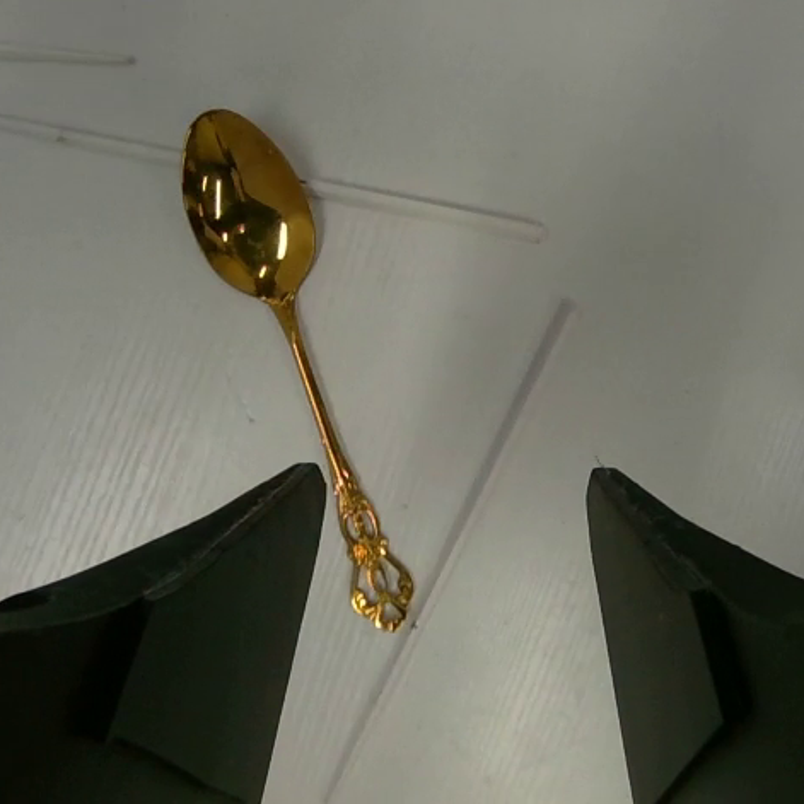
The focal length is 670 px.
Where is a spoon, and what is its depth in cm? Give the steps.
Pixel: (246, 202)
Edge pixels: (211, 112), (402, 621)
Size in pixels = √((402 − 211)² + (621 − 112)²) = 544 px
Actual size ≈ 20.2 cm
Distance from the camera = focal length × actual size ÷ size in pixels = 670 × 20.2 ÷ 544 = 24.9 cm
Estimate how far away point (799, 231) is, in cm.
29.3
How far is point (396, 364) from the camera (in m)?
0.266
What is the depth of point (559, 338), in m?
0.277
